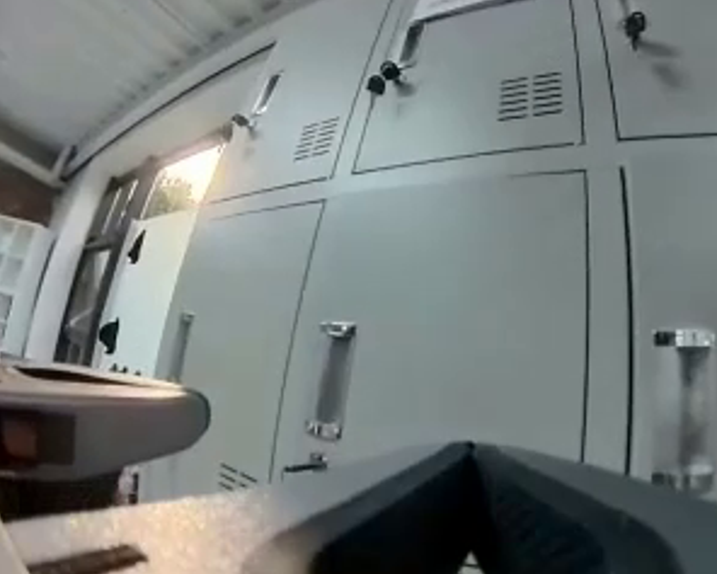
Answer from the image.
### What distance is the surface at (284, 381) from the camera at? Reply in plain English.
The camera is separated from the surface at (284, 381) by 38.8 cm.

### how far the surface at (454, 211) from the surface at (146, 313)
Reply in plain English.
The distance separating the surface at (454, 211) and the surface at (146, 313) is roughly 230.1 cm.

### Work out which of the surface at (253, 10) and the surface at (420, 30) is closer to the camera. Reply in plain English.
Between the surface at (253, 10) and the surface at (420, 30), the one that comes first in depth is the surface at (420, 30).

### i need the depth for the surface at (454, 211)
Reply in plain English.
Along the camera's viewing axis, the surface at (454, 211) is 32.4 cm out.

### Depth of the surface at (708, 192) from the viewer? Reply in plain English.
Relative to the camera, the surface at (708, 192) sits at a depth of 18.8 cm.

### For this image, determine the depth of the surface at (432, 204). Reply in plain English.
Seen from the camera, the surface at (432, 204) lies at a depth of 34.1 cm.

